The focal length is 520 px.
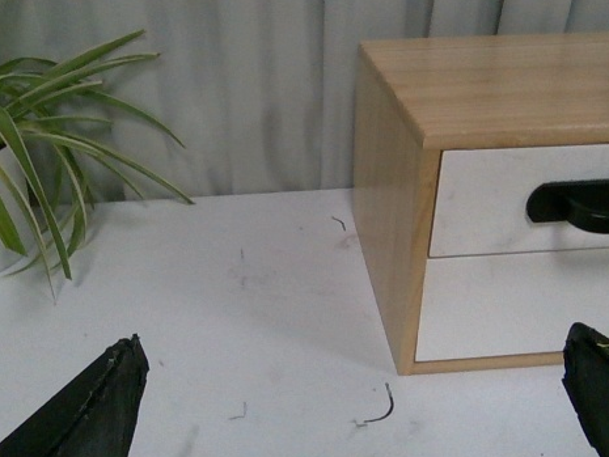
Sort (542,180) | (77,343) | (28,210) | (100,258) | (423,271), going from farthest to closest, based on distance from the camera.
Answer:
1. (100,258)
2. (28,210)
3. (77,343)
4. (423,271)
5. (542,180)

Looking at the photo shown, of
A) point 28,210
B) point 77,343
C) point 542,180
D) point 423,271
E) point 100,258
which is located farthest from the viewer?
point 100,258

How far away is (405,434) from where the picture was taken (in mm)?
374

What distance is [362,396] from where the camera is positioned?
0.402 metres

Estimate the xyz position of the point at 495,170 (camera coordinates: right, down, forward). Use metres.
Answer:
(0.117, -0.035, 0.322)

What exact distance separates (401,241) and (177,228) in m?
0.315

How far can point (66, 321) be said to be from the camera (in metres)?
0.474

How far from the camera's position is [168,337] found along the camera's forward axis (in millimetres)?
457

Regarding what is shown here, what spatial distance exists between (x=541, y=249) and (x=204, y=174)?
0.421m

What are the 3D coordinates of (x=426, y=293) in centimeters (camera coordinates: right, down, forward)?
(8.5, 4.6, 37.0)

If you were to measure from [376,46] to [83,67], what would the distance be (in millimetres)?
311

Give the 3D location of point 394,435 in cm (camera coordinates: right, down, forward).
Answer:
(6.4, 14.6, 37.3)

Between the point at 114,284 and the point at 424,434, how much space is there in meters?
0.324

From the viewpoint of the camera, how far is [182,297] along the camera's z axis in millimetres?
503

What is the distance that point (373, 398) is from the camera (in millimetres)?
400

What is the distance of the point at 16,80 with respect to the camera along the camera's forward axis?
1.751ft

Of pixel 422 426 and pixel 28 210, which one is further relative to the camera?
pixel 28 210

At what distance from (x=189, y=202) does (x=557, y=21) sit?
1.529 feet

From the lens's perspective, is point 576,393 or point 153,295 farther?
point 153,295

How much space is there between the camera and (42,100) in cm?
53.9

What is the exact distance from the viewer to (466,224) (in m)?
0.341

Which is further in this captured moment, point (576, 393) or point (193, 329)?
point (193, 329)

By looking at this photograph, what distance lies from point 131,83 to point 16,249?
22.6 cm
